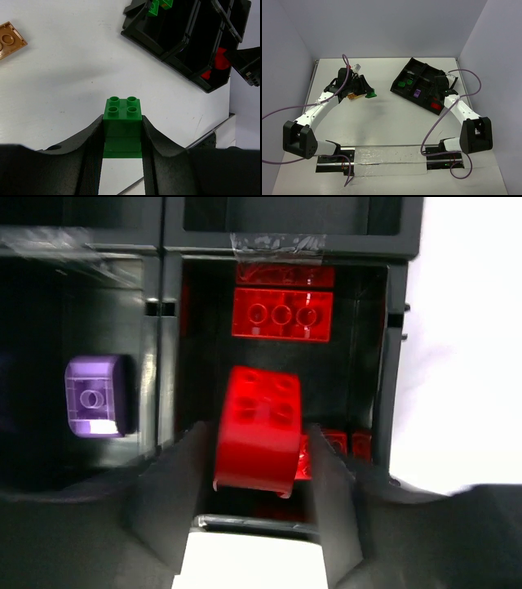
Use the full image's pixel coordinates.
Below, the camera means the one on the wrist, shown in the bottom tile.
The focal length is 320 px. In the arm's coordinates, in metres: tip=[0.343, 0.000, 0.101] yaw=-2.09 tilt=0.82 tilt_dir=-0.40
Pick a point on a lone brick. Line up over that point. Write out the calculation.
Lone brick: at (97, 397)
Spot straight below the gripper: (255, 431)
Error right in the picture ≈ -0.125 m
Error up in the picture ≈ 0.009 m
Picture right, in the arm's axes = (cos(yaw), sin(yaw)) = (cos(-2.09), sin(-2.09)) = (-0.496, -0.868)
Picture up, in the arm's axes = (-sin(yaw), cos(yaw)) = (0.868, -0.496)
Move = error right × picture right + error up × picture up = -0.125 × (-0.496, -0.868) + 0.009 × (0.868, -0.496) = (0.070, 0.104) m
Target = tip + move = (0.343, 0.000) + (0.070, 0.104) = (0.413, 0.104) m
Length of the move = √(0.070² + 0.104²) = 0.125 m
Already lined up (within 0.02 m)? 0.125 ≥ 0.02, so no
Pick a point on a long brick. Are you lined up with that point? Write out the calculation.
Long brick: at (283, 313)
Spot straight below the gripper: (255, 431)
Error right in the picture ≈ 0.008 m
Error up in the picture ≈ 0.064 m
Picture right, in the arm's axes = (cos(yaw), sin(yaw)) = (cos(-2.09), sin(-2.09)) = (-0.496, -0.868)
Picture up, in the arm's axes = (-sin(yaw), cos(yaw)) = (0.868, -0.496)
Move = error right × picture right + error up × picture up = 0.008 × (-0.496, -0.868) + 0.064 × (0.868, -0.496) = (0.052, -0.039) m
Target = tip + move = (0.343, 0.000) + (0.052, -0.039) = (0.395, -0.039) m
Length of the move = √(0.052² + (-0.039)²) = 0.065 m
Lined up (within 0.02 m)? 0.065 ≥ 0.02, so no
